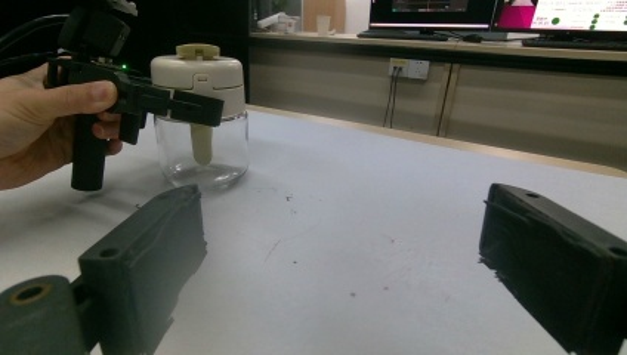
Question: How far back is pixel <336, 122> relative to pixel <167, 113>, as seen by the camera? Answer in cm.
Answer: 34.3 cm

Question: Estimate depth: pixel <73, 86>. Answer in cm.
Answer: 22.5 cm

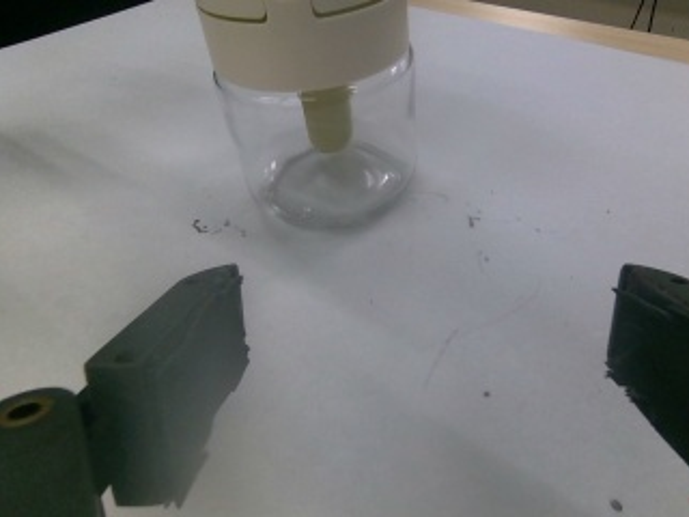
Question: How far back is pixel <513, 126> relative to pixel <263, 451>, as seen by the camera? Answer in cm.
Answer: 11.5 cm

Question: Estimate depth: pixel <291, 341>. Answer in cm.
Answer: 17.8 cm

